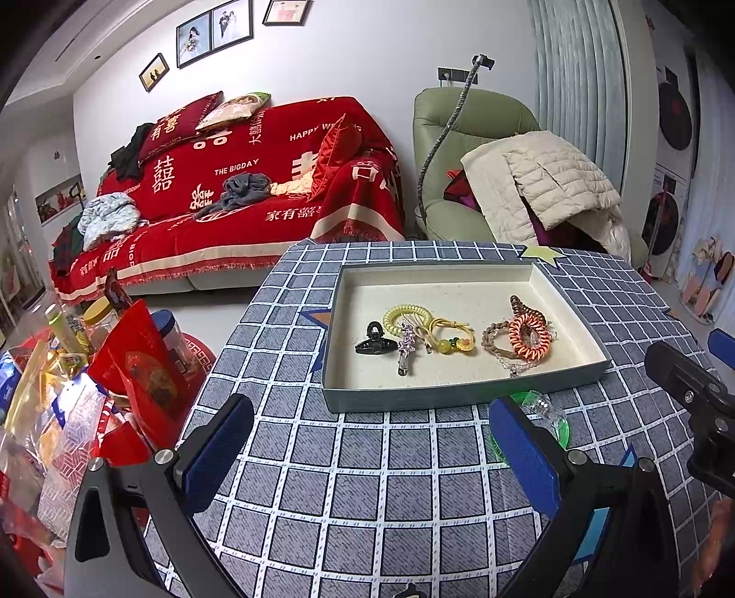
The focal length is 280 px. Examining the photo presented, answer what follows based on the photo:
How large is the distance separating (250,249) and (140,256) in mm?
725

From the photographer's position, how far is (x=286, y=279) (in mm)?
425

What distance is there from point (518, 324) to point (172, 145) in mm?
2143

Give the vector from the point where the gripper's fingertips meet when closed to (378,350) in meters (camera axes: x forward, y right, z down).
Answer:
(0.159, 0.008, 0.002)

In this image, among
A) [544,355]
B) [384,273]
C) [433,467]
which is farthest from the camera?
[384,273]

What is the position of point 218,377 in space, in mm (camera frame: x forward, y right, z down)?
(274, -167, 69)

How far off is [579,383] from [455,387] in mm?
147

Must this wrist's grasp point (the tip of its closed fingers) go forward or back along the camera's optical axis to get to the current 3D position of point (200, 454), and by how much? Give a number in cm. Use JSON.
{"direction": "back", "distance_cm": 6.8}

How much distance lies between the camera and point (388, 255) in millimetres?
477

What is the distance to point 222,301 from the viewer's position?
4.487 feet

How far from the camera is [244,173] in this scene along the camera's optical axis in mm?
1272

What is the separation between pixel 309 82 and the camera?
4.346 ft

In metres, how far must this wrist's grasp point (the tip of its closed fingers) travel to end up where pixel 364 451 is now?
0.110

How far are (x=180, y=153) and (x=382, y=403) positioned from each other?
2057 millimetres

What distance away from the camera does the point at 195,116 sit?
1.223 m

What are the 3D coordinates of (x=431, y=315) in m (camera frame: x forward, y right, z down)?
(0.328, 0.071, 0.001)

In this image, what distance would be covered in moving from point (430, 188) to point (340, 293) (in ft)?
3.053

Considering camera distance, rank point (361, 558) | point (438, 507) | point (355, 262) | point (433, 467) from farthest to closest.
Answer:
point (355, 262) > point (433, 467) > point (438, 507) > point (361, 558)

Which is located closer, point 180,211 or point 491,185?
point 491,185

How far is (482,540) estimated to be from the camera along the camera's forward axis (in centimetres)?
14.0

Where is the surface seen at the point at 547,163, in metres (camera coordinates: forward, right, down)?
(0.607, 0.502, -0.428)

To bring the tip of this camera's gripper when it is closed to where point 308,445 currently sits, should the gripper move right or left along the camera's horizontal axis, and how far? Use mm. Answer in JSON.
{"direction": "left", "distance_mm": 51}

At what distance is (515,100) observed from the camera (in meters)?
1.043

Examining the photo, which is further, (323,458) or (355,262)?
(355,262)

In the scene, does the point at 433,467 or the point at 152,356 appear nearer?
the point at 433,467

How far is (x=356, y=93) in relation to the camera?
4.454ft

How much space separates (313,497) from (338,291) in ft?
0.763
